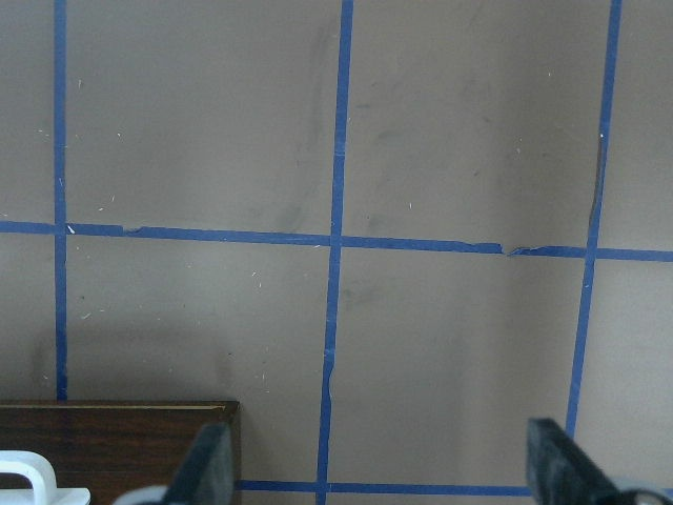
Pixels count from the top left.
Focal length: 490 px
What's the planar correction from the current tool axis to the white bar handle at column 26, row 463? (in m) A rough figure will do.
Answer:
Left 0.22 m / down 0.10 m
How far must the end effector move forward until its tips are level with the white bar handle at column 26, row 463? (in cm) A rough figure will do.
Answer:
~15 cm
